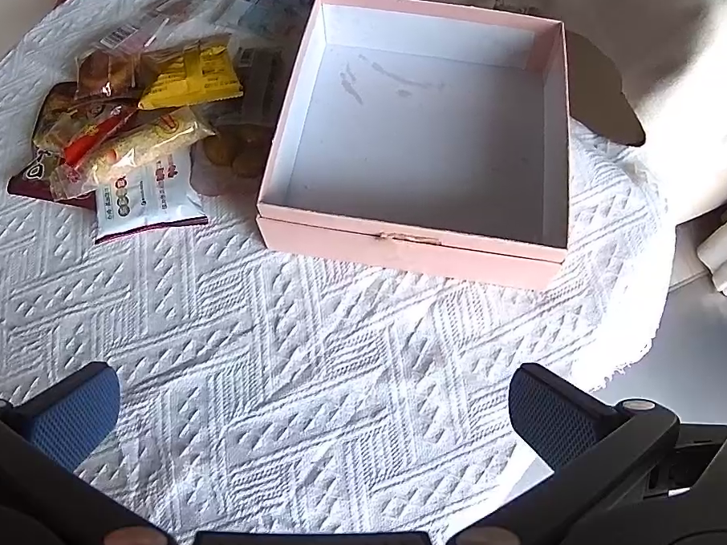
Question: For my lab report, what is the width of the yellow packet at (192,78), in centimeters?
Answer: 7

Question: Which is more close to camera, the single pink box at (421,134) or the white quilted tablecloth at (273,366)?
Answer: white quilted tablecloth

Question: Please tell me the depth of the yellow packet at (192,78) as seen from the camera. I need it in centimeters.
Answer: 45

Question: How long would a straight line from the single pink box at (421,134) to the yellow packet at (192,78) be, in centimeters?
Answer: 18

